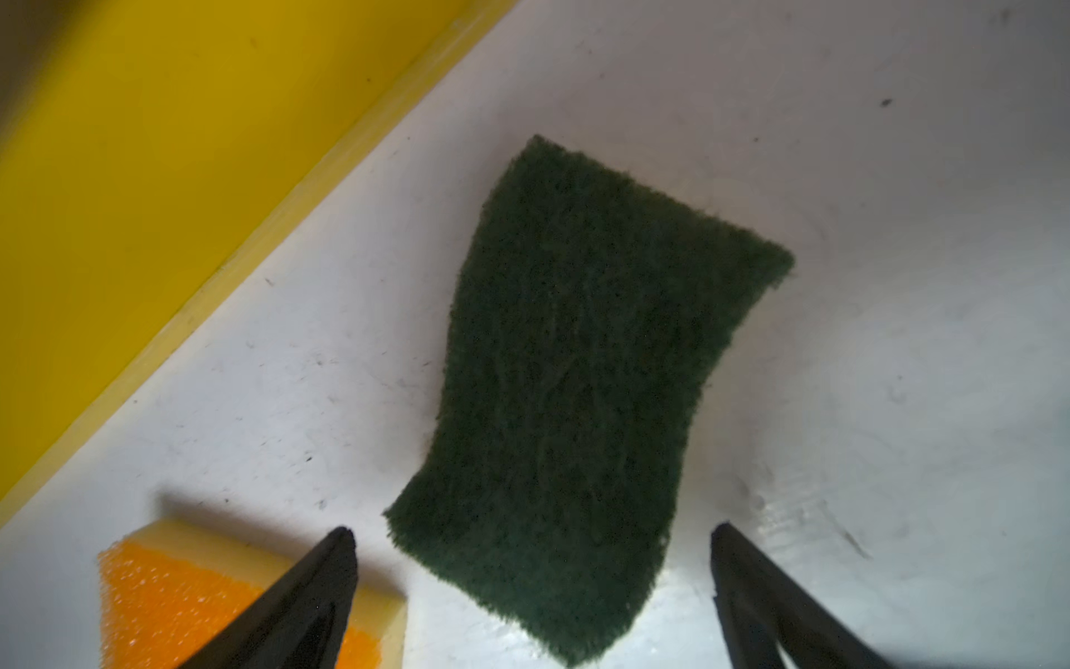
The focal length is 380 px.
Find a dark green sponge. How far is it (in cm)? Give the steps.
Position in the image: (611, 286)
Opposite edges: (478, 602), (656, 192)
Size in pixels = √((656 − 478)² + (602 − 192)²) = 447 px
Actual size ≈ 10.9 cm
Depth = focal length × actual size / size in pixels = 380 × 10.9 / 447 = 9.3 cm
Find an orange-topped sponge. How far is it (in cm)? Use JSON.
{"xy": [184, 577], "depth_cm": 13.1}
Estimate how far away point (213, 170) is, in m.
0.13
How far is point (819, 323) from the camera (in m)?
0.10
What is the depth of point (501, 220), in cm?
9.4
